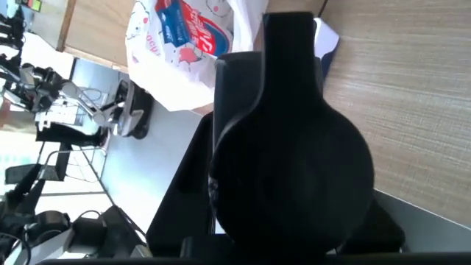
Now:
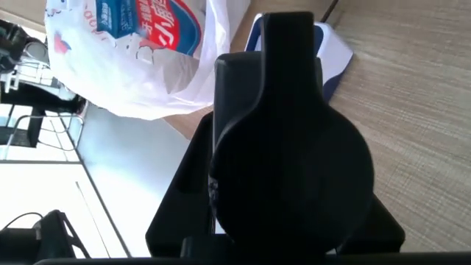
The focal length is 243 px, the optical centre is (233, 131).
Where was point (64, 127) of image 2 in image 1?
[87, 161]
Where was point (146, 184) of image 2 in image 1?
hidden
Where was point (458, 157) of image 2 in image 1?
[414, 87]
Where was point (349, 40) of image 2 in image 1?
[337, 30]
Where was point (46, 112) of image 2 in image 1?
[73, 146]
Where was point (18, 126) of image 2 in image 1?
[48, 163]
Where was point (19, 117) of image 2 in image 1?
[49, 153]
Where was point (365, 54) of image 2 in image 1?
[348, 37]
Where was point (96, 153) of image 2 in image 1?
[119, 182]
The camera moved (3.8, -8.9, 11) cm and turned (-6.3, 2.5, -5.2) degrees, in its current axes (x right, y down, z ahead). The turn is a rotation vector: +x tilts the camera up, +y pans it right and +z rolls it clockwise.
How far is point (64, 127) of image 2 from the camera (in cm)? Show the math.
In image 1: (87, 161)
Lens distortion: small
Without the rotation = (87, 161) rotated by (6.3, -2.5, 5.2) degrees = (72, 121)
Parallax in x = 72 - 64 = 8 px, too small to triangulate
Estimated depth ≈ 305.9 cm
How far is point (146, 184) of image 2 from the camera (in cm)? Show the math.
In image 1: hidden, so can't triangulate
Estimated depth ≈ 183.7 cm
